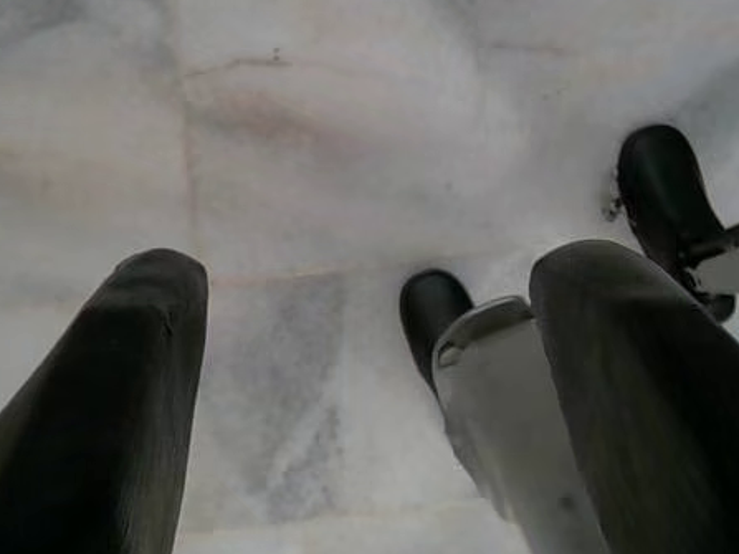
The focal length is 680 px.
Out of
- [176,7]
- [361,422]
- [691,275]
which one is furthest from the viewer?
[361,422]

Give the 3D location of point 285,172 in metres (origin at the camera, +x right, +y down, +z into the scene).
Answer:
(-0.078, -0.096, 0.621)

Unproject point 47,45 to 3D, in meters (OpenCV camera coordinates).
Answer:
(-0.296, -0.212, 0.589)

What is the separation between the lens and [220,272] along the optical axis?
2.076 ft

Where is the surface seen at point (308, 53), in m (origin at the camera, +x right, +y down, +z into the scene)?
(-0.056, -0.204, 0.604)

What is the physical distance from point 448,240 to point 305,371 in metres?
0.185

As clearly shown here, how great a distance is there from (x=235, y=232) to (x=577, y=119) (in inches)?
13.17

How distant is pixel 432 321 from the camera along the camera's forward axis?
608 millimetres

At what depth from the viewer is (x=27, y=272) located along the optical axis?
622mm

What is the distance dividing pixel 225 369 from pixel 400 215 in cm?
22.2

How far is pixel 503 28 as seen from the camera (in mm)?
611

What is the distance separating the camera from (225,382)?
650 millimetres

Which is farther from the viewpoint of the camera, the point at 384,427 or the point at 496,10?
the point at 384,427

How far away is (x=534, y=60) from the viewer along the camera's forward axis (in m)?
0.618

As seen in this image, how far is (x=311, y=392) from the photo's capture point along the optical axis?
25.84 inches

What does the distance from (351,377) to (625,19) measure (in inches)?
16.49

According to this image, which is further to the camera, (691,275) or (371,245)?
(371,245)

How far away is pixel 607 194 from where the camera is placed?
0.643 m

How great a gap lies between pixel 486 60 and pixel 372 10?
0.114 m

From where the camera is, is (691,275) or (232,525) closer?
(691,275)

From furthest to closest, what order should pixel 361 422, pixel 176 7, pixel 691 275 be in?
pixel 361 422 > pixel 176 7 > pixel 691 275

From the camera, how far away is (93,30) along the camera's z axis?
1.931 ft

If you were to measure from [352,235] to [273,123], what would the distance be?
0.419 feet
